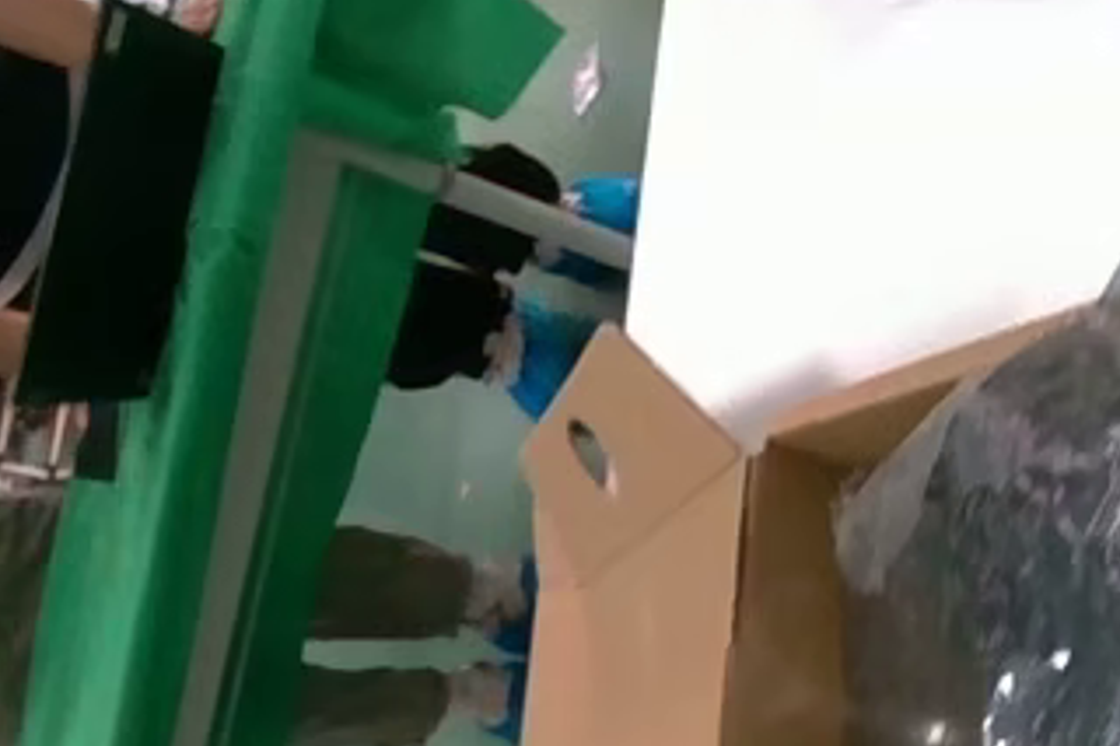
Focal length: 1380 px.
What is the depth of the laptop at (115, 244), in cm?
113.2
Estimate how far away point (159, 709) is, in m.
1.112
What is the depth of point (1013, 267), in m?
0.319
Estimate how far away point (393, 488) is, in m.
2.796
